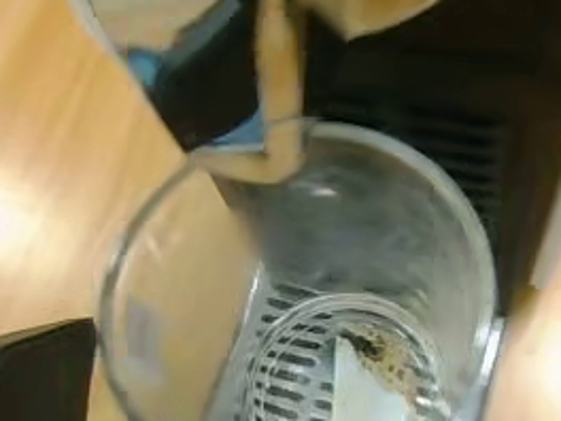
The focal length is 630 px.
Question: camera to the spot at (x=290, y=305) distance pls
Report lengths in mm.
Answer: 202 millimetres or so.

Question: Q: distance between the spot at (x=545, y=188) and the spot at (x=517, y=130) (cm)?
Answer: It's about 2.3 centimetres.

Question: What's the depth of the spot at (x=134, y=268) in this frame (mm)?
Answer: Roughly 129 millimetres from the viewpoint.

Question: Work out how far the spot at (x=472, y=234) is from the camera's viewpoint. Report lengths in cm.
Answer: Looks like 10.9 centimetres.

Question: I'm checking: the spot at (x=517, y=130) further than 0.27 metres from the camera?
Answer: nope

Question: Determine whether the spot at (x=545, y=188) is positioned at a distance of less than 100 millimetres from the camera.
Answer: nope

